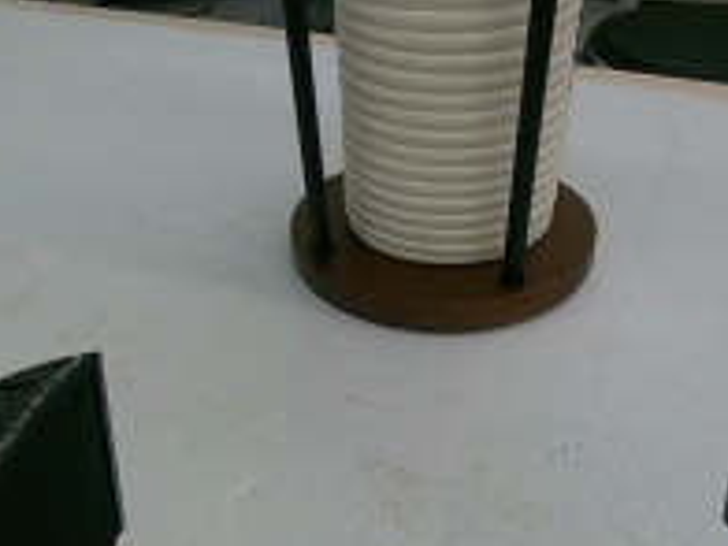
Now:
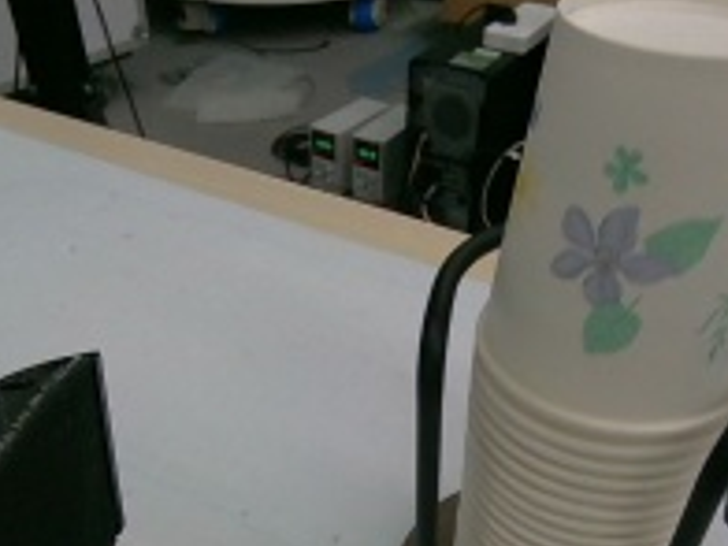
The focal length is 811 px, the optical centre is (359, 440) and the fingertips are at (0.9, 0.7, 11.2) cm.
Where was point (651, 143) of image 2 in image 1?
out of view
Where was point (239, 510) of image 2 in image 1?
[131, 214]
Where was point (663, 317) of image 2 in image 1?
out of view
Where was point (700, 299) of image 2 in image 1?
out of view
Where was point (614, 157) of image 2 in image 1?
out of view
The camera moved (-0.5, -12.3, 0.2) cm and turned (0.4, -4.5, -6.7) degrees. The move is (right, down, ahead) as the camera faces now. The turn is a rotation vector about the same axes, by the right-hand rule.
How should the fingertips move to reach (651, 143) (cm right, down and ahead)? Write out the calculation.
Same point in image 1: out of view, so can't triangulate
Estimated depth ≈ 15.0 cm
Right of the camera = (x − centre x) × depth ÷ focal length = (651 − 359) × 15.0 ÷ 811 = 5.4 cm
Down from the camera = (y − centre y) × depth ÷ focal length = (143 − 440) × 15.0 ÷ 811 = -5.5 cm
Offset = (right, down, depth) − fingertips = (5.4, -5.5, 15.0) − (0.9, 0.7, 11.2) = (4.5, -6.2, 3.8) cm
Between the fingers? no
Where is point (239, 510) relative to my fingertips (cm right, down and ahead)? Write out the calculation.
Same point in image 1: (131, 214)
Lens distortion: small
With the camera's turn undone = (131, 214) rotated by (-0.4, 4.5, 6.7) degrees = (225, 203)
Disparity in y = 203 − 510 = -307 px
Pixels from centre = 203 − 440 = -237 px
Depth = (focal length × move down − pixels from centre × move ahead) ÷ disparity = (811 × (-12.3) − (-237) × 0.2) ÷ (-307) = (-9975.3 − (-47.4)) ÷ (-307) = -9927.9 ÷ (-307) = 32.3 cm
Right of the camera = (x − centre x) × depth ÷ focal length = (239 − 359) × 32.3 ÷ 811 = -4.8 cm
Down from the camera = (y − centre y) × depth ÷ focal length = (510 − 440) × 32.3 ÷ 811 = 2.8 cm
Offset = (right, down, depth) − fingertips = (-4.8, 2.8, 32.3) − (0.9, 0.7, 11.2) = (-5.7, 2.1, 21.1) cm
Between the fingers? no
